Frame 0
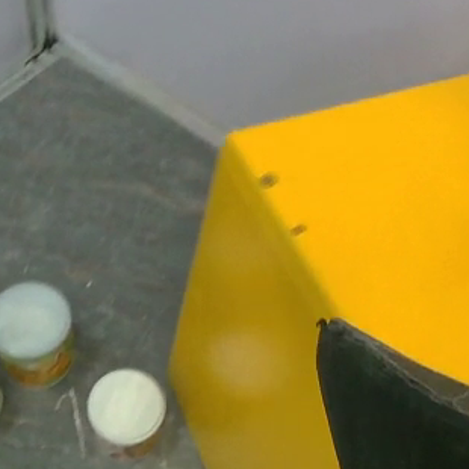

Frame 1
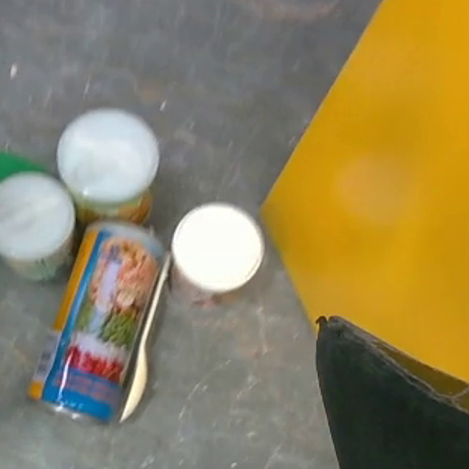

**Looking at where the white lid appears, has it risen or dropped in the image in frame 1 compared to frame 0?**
risen

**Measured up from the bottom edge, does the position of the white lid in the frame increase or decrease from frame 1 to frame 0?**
decrease

